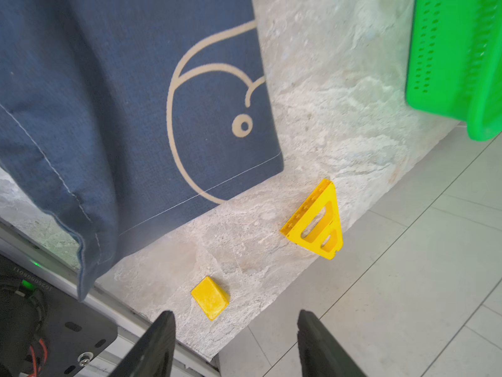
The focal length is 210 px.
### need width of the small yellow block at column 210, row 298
44 millimetres

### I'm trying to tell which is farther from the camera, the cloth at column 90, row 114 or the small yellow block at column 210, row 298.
the small yellow block

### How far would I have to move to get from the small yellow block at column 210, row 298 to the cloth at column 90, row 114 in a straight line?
220 millimetres

